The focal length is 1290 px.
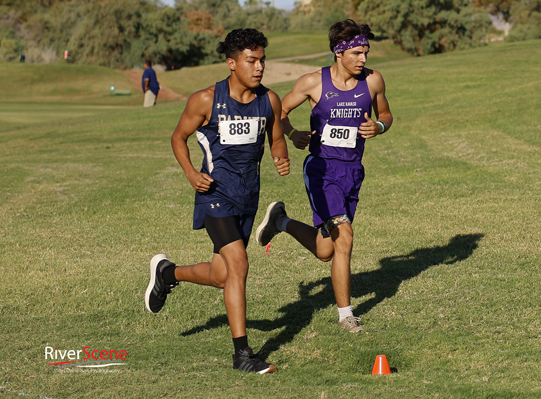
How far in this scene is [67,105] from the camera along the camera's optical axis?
75.6 metres

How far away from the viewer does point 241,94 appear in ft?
32.6

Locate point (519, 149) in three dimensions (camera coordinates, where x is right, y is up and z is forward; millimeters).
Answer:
(5418, 1095, 28094)

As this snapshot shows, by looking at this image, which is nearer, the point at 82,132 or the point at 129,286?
the point at 129,286

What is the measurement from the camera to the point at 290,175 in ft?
84.5

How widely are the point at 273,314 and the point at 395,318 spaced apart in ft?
3.80

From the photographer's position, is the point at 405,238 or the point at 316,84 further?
the point at 405,238

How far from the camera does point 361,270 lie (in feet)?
46.9

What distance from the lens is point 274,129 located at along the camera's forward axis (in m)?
10.3

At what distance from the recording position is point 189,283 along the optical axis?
13555 millimetres

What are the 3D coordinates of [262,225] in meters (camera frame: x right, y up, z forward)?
(-0.09, -0.27, 13.14)

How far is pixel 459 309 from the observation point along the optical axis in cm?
1144

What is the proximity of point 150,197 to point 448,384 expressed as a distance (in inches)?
558

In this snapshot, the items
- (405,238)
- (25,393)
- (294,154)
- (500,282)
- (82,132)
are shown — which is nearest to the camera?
(25,393)

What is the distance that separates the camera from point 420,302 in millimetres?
11891

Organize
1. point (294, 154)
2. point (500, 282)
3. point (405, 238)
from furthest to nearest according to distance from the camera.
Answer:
point (294, 154)
point (405, 238)
point (500, 282)

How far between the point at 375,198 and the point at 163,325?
424 inches

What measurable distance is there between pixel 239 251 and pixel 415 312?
2484 millimetres

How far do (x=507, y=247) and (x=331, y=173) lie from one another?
14.3 feet

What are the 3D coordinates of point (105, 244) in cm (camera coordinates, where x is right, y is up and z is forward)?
(-212, -58, 1656)

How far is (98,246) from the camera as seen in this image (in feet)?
53.7

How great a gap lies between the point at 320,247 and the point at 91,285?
2714 millimetres

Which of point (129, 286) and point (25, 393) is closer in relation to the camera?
point (25, 393)
